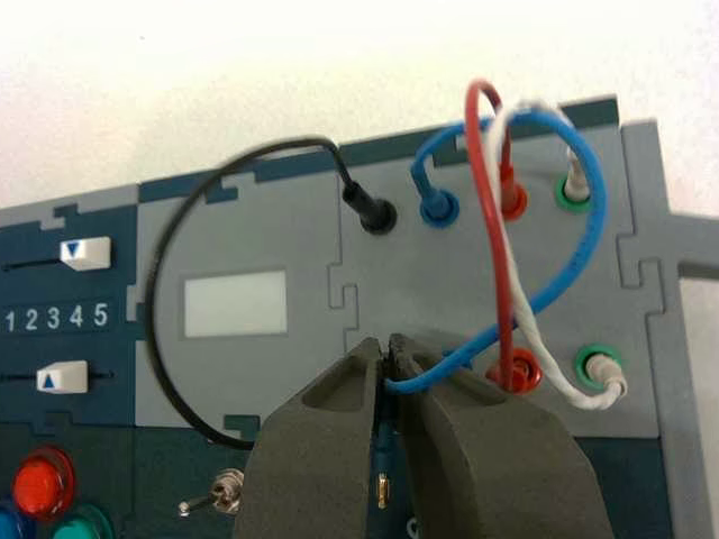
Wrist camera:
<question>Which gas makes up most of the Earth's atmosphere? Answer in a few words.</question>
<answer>Nitrogen</answer>
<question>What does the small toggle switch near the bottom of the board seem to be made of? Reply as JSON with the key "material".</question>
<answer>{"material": "metal"}</answer>
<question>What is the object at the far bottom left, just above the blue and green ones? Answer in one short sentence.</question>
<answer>It is a round red push button.</answer>
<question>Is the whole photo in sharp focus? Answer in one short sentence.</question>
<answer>No, the picture is somewhat soft, and parts such as the black cable look blurry.</answer>
<question>Distance of the white display panel at <235, 302> relative to the spot at pixel <191, 96> (m)?</question>
<answer>Roughly 0.20 m in a straight line.</answer>
